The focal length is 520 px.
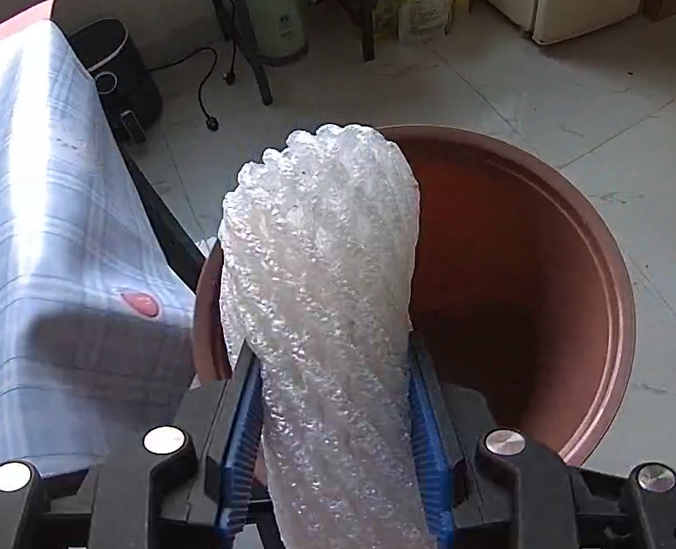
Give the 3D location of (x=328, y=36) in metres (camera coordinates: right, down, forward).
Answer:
(-0.028, -0.709, 1.428)

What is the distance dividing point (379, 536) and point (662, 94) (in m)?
1.527

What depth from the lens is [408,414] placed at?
10.1cm

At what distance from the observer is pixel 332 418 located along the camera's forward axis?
0.097 metres

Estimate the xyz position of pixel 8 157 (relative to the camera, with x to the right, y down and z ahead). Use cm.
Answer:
(-24.0, -7.8, 31.3)

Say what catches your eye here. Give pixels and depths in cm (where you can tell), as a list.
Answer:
- brown round bin (543, 292): 34.8 cm
- white foam net sleeve (333, 326)

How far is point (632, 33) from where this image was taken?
1309 mm

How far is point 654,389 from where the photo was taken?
0.869 metres

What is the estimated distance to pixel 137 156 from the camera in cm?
131.4

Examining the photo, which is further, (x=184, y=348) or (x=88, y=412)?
(x=184, y=348)

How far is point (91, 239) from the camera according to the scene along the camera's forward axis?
29.6 centimetres

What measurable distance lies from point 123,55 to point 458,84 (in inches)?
35.01

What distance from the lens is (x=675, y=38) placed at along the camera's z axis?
1285mm

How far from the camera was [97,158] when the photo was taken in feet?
1.178

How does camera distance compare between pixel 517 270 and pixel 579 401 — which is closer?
pixel 579 401

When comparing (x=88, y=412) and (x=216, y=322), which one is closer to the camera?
(x=88, y=412)

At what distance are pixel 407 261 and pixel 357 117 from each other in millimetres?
1226

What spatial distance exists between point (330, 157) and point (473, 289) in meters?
0.317
